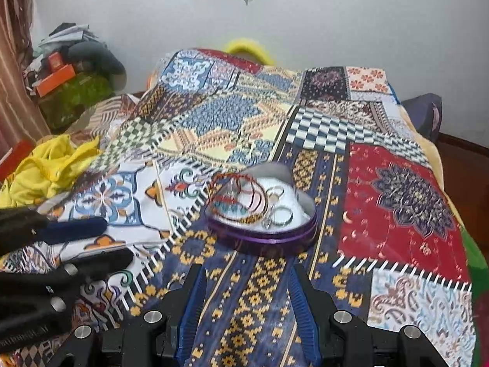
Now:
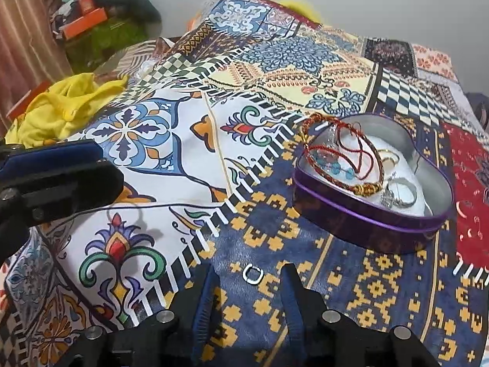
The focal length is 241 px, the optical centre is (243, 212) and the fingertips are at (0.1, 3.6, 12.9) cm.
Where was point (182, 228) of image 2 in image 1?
[141, 256]
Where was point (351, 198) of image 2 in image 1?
[234, 227]
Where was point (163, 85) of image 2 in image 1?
[125, 159]
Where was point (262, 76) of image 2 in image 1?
[195, 141]
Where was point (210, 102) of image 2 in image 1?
[158, 169]
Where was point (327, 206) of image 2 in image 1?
[225, 234]
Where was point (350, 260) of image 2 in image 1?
[247, 265]
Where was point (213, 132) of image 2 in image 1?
[160, 192]
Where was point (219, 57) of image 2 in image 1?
[166, 127]
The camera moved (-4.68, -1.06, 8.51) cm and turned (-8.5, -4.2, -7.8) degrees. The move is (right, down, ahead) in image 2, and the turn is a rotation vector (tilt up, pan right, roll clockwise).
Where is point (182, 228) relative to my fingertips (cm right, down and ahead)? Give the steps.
In image 1: (141, 256)
Lens distortion: too large to triangulate
Depth ≈ 13.1 cm
Right of the camera = (x - centre x) · depth / focal length = (182 - 243) · 13.1 / 241 = -3.3 cm
Down from the camera = (y - centre y) · depth / focal length = (228 - 212) · 13.1 / 241 = 0.9 cm
Offset = (right, down, depth) - fingertips = (-3.3, 0.9, 13.1) - (0.1, 3.6, 12.9) = (-3.4, -2.7, 0.2) cm
Between the fingers? no
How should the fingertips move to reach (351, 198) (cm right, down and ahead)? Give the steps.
In image 1: (234, 227)
Lens distortion: too large to triangulate
Depth ≈ 11.2 cm
Right of the camera ≈ 5.4 cm
Down from the camera ≈ -0.7 cm
Offset = (right, down, depth) - fingertips = (5.4, -0.7, 11.2) - (0.1, 3.6, 12.9) = (5.3, -4.3, -1.7) cm
Between the fingers? no
